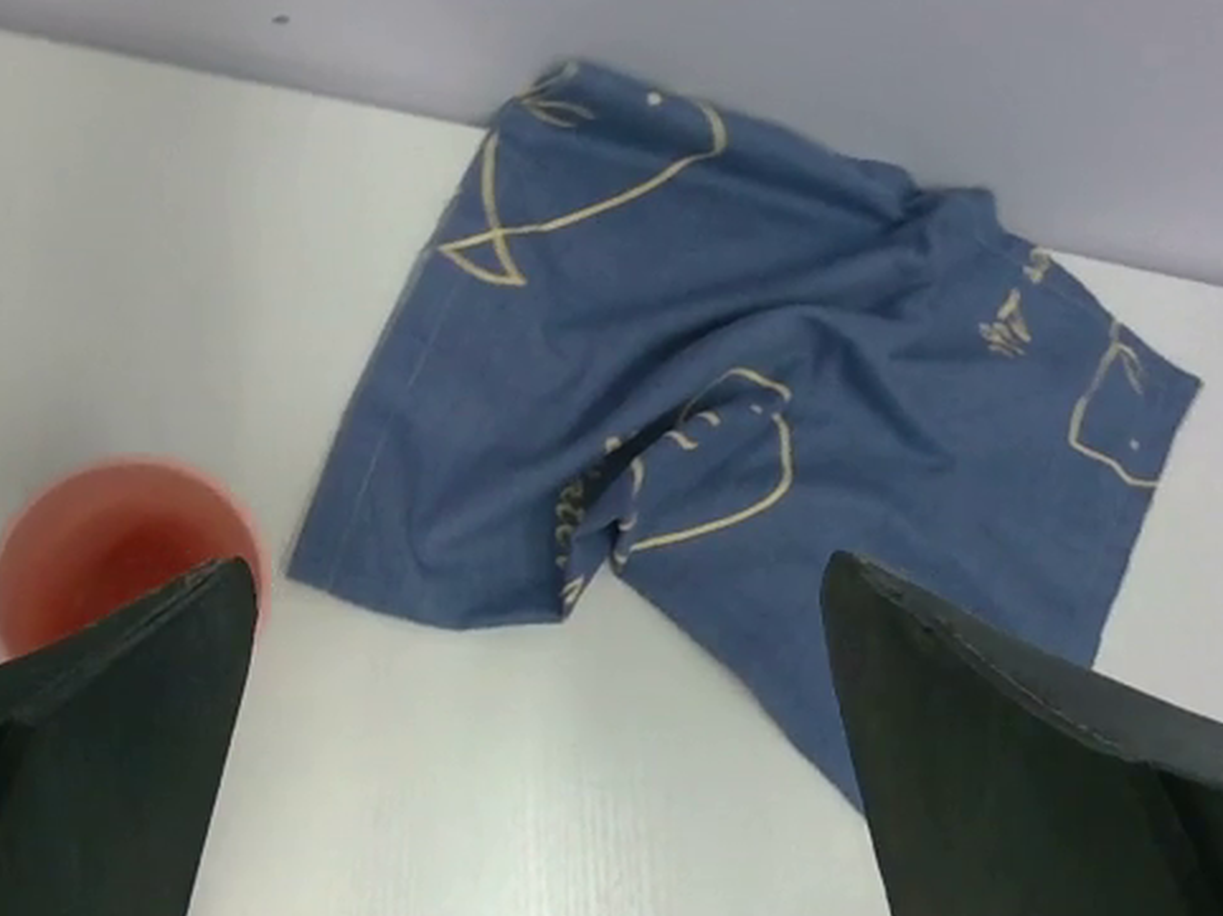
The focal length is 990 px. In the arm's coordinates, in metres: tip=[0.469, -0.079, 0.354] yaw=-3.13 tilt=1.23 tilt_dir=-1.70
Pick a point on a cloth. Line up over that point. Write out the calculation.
Cloth: at (699, 351)
Where the gripper would land: (285, 723)
Offset right in the image ~ 0.202 m
Offset up in the image ~ 0.200 m
Image right, in the arm's axes = (cos(yaw), sin(yaw)) = (cos(-3.13), sin(-3.13)) = (-1.000, -0.012)
Image up, in the arm's axes = (-sin(yaw), cos(yaw)) = (0.012, -1.000)
Move = offset right * image right + offset up * image up = 0.202 * (-1.000, -0.012) + 0.200 * (0.012, -1.000) = (-0.200, -0.202) m
Target = tip + move = (0.469, -0.079) + (-0.200, -0.202) = (0.269, -0.281) m
Distance to move = sqrt((-0.200)**2 + (-0.202)**2) = 0.284 m
Already lined up (within 0.02 m)? 0.284 >= 0.02, so no
